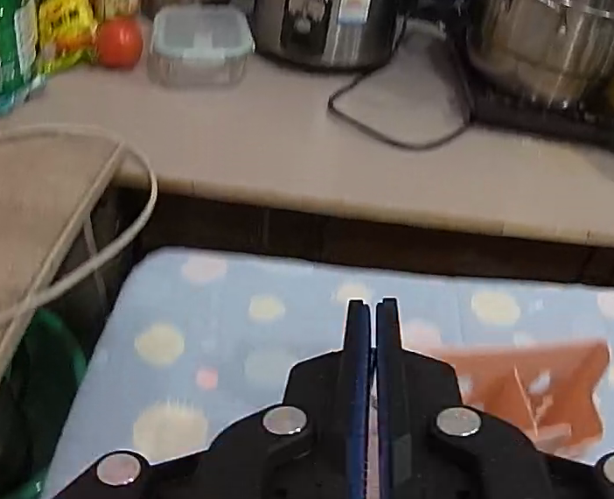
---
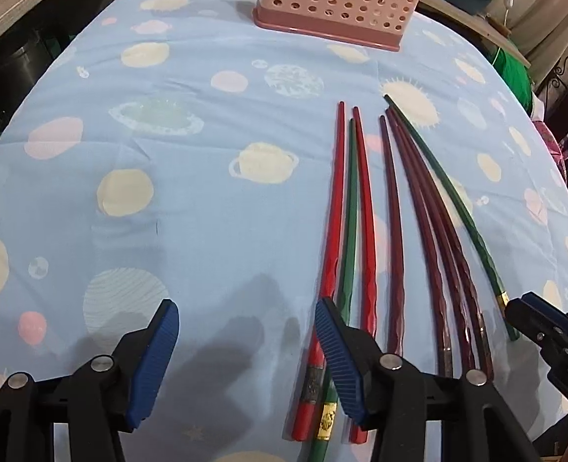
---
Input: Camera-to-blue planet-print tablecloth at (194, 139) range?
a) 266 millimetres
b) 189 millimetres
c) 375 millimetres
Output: b)
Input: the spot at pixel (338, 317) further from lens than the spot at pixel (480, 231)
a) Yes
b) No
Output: b)
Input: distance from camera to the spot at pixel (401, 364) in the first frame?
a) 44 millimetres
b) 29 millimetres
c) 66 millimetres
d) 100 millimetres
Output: d)
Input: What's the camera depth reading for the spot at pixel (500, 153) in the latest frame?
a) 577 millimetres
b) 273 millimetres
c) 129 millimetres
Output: b)
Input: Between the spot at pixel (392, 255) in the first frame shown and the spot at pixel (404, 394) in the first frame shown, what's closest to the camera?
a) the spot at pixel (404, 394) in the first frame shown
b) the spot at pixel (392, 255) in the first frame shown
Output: a)
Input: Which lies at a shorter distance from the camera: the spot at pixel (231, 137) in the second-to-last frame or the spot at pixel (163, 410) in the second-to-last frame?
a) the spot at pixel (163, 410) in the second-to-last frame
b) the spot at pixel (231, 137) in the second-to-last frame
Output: a)
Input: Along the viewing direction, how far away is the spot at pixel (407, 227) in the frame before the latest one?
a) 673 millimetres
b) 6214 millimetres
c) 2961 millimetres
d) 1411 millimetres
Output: a)
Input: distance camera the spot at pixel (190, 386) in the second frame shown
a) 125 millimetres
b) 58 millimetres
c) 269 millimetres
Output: a)
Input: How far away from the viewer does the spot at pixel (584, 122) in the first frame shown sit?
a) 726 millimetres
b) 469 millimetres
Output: a)
